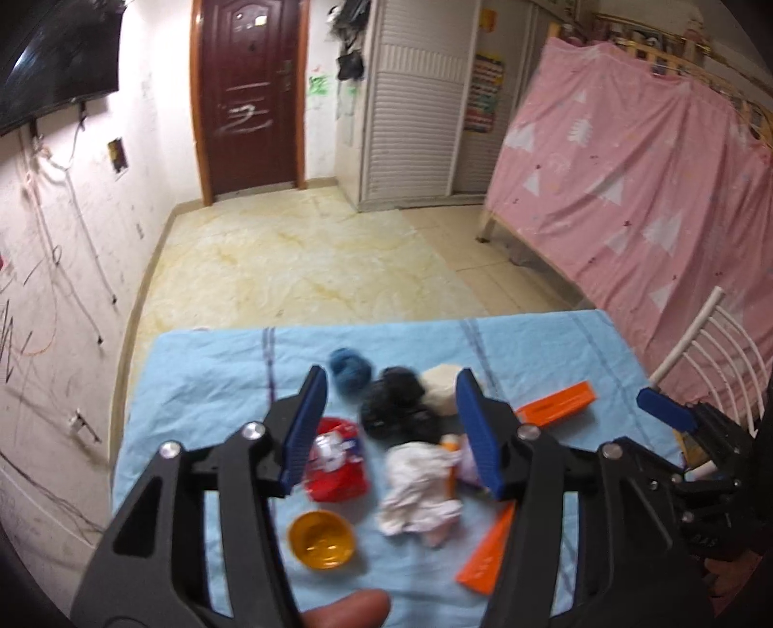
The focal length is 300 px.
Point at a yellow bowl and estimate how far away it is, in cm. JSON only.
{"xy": [320, 537], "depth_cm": 15.0}
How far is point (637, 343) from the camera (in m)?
1.006
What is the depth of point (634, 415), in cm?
23.7
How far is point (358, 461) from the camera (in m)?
0.179
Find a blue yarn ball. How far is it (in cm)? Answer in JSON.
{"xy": [352, 371], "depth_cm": 23.2}
